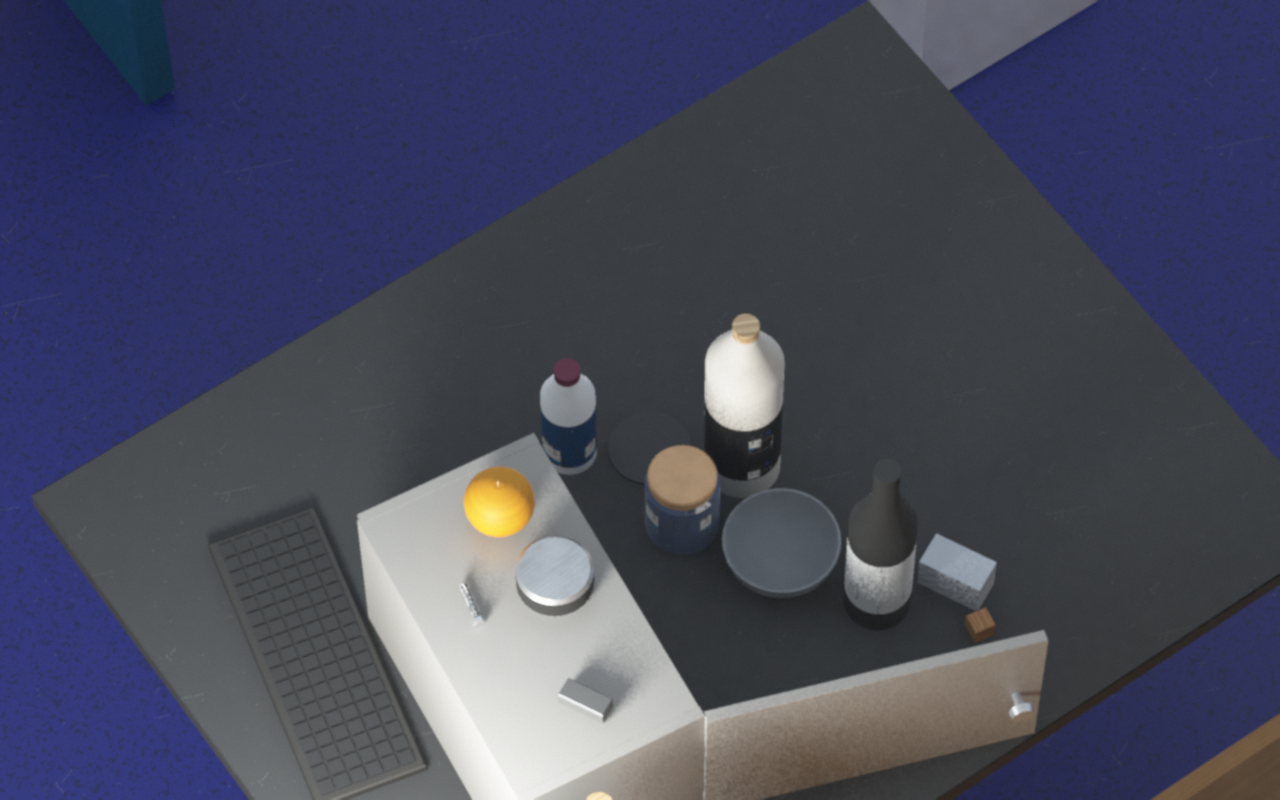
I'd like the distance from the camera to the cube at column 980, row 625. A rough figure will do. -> 17 ft
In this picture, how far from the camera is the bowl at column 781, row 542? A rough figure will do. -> 18 ft
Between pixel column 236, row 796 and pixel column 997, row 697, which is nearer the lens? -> pixel column 997, row 697
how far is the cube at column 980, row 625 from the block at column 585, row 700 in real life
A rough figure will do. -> 2 ft
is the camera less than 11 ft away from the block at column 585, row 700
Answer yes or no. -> no
